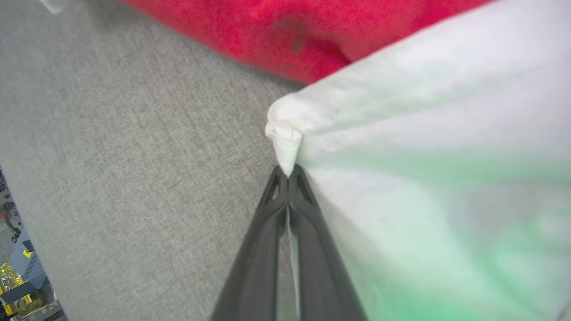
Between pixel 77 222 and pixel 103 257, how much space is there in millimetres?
24

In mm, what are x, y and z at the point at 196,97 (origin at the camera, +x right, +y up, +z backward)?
(-38, 26, -94)

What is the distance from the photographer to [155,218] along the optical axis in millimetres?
102

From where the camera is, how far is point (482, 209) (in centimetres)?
8.0

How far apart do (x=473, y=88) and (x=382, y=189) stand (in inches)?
1.88

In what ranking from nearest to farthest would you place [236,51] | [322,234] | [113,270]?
[322,234], [236,51], [113,270]

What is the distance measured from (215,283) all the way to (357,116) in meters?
0.10

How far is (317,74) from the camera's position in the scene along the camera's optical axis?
3.35 inches

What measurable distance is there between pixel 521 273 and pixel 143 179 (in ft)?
0.55

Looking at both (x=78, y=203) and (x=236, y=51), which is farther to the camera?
(x=78, y=203)

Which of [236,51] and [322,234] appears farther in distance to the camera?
[236,51]

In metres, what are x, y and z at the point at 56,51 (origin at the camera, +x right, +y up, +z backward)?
(-0.118, 0.055, -0.106)

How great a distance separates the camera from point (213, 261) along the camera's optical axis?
0.324 ft

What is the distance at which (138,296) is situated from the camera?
10.9cm

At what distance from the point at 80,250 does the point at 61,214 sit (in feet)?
0.08

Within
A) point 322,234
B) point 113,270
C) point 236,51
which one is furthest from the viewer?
point 113,270

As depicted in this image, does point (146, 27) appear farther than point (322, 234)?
Yes

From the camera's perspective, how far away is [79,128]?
0.11 meters

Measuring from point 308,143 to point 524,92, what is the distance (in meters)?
0.08

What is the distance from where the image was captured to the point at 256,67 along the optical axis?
0.09 metres

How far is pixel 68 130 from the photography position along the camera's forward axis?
108 millimetres

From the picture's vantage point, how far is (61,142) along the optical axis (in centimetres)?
11.0

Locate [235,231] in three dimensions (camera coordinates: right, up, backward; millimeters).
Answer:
(-21, -32, -96)
